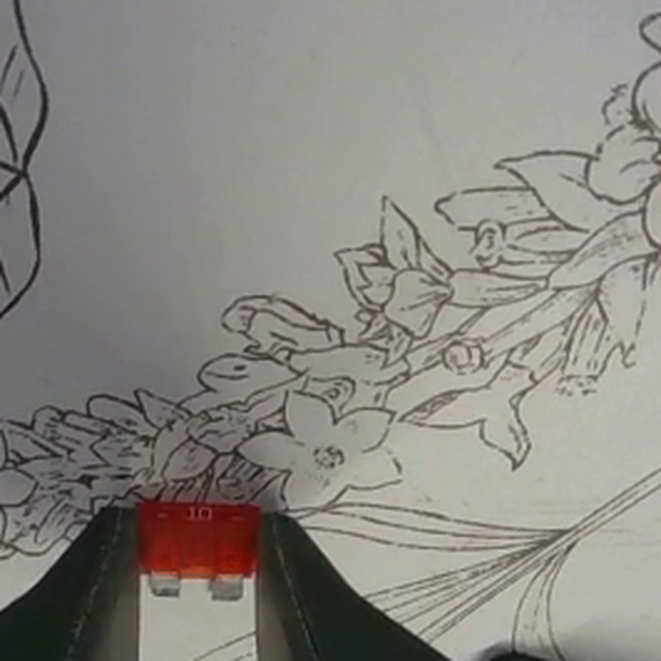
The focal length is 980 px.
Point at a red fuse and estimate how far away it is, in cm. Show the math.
Position in the image: (190, 540)
Endpoints: (195, 576), (198, 502)
Size in pixels = √((198 - 195)² + (576 - 502)²) = 74 px
Actual size ≈ 1.1 cm
Depth = focal length · actual size / size in pixels = 980 · 1.1 / 74 = 14.6 cm
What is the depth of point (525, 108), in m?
0.118
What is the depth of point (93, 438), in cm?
14.4
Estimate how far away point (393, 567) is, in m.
0.157
